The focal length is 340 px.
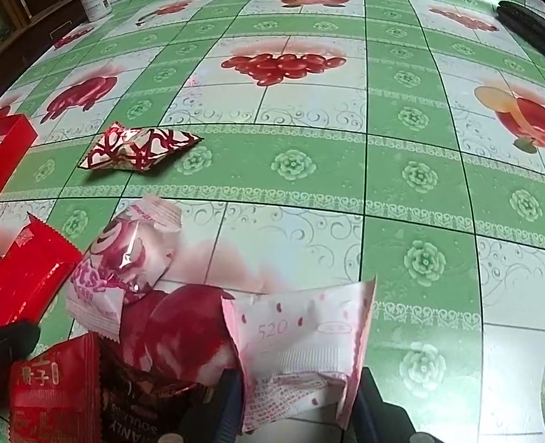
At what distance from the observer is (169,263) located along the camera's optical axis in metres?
0.153

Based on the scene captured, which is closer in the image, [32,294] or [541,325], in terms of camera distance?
[541,325]

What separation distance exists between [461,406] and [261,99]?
8.18 inches

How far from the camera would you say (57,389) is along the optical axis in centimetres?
10.5

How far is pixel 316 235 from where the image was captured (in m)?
0.152

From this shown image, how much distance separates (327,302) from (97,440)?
0.340ft

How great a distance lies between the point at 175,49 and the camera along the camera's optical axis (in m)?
0.289

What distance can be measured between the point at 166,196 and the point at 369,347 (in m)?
0.128

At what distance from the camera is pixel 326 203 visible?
162 mm

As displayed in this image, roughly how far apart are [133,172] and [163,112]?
5.7 centimetres

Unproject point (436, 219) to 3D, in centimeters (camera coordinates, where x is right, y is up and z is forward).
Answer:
(8.0, 0.4, 15.1)

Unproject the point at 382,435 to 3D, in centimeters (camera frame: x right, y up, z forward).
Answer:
(2.7, -5.1, 6.6)

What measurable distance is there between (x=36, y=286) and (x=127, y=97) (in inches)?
6.72

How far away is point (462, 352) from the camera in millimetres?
114

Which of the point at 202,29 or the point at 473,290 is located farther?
the point at 202,29

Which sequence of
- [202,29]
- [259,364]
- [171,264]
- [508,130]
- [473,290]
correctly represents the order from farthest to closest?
[202,29], [508,130], [171,264], [473,290], [259,364]

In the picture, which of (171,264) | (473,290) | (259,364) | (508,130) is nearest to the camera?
(259,364)

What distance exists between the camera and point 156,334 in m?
0.134

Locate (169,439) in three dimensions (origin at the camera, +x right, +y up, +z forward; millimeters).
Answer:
(-27, -52, 67)

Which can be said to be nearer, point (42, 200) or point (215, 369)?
point (215, 369)

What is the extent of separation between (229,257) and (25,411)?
0.401 ft

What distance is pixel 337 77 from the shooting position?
0.224 meters

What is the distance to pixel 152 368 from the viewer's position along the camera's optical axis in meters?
0.125
